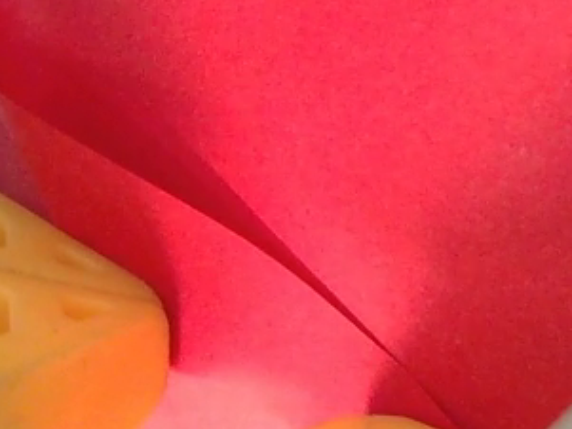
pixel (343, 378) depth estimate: 9.2 centimetres
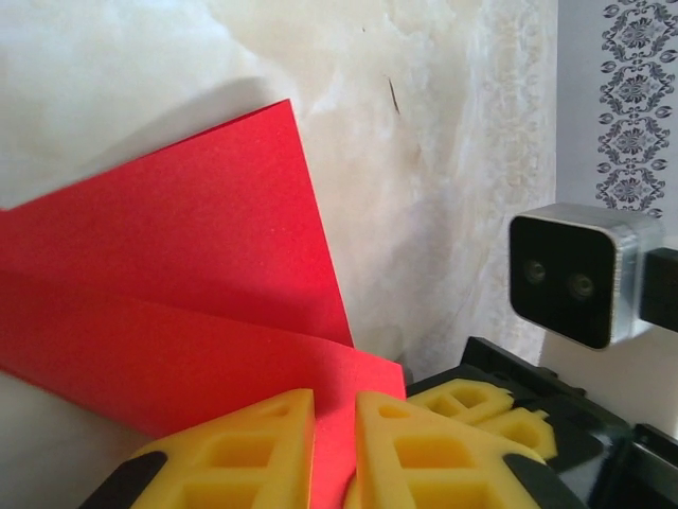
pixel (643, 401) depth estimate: 12.7 centimetres
